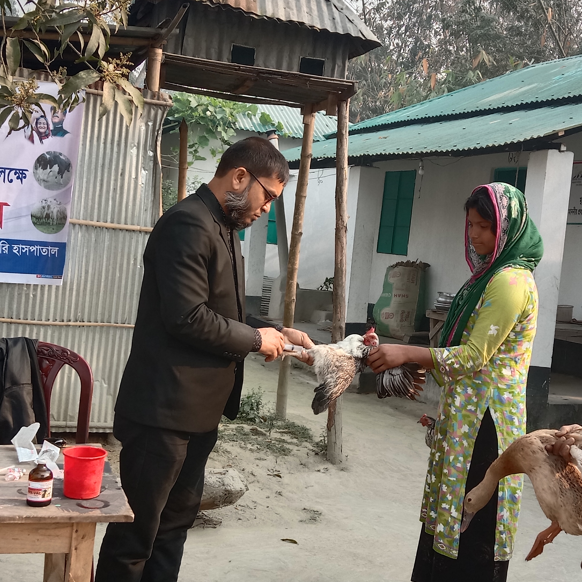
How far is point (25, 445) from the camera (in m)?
2.138
